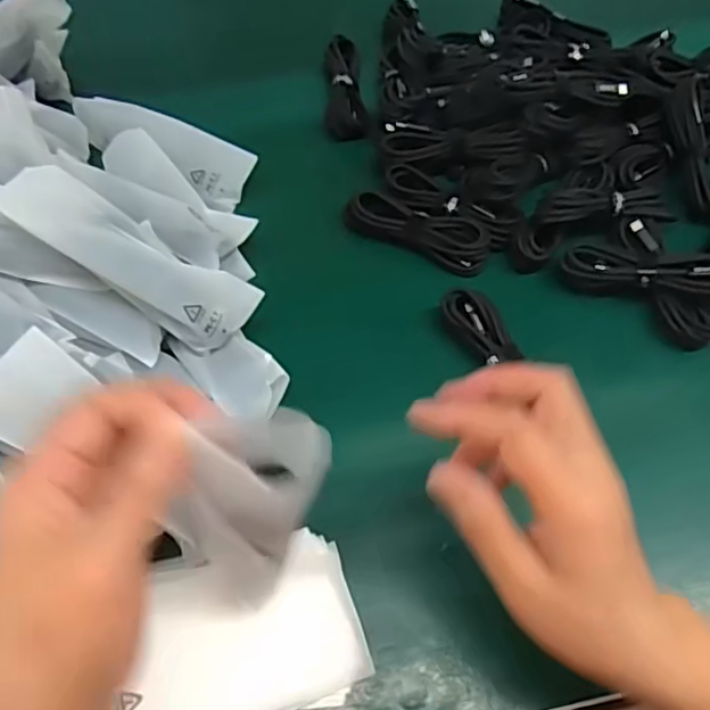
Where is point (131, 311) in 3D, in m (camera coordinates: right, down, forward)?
(-0.140, -0.027, 0.414)

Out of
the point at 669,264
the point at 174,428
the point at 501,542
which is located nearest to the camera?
the point at 174,428

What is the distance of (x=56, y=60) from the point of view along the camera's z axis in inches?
21.93

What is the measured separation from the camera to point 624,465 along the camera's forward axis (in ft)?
1.494

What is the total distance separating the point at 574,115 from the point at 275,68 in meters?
0.348

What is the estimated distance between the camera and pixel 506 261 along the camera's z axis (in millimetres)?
492

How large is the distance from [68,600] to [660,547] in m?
0.376

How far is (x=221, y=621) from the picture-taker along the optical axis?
0.359 metres

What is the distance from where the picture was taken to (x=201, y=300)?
40.9 cm

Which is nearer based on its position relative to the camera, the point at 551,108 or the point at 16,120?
the point at 16,120

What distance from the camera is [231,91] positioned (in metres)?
0.704

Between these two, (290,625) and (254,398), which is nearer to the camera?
(290,625)

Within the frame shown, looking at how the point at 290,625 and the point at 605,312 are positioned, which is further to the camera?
the point at 605,312

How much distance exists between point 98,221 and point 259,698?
0.923 feet

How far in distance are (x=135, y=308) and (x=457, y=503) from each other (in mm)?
246

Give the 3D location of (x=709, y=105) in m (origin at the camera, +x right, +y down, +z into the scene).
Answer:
(0.289, -0.204, 0.538)

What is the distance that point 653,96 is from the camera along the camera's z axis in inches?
20.94

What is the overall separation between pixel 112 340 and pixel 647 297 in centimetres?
36.4

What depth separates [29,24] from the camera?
531 mm

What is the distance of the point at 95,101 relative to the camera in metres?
0.522

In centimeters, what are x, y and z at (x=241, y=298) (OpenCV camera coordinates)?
(-7.2, -3.6, 42.1)

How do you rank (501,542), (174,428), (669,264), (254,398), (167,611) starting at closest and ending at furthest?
(174,428)
(501,542)
(167,611)
(254,398)
(669,264)

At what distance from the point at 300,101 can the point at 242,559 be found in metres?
0.562
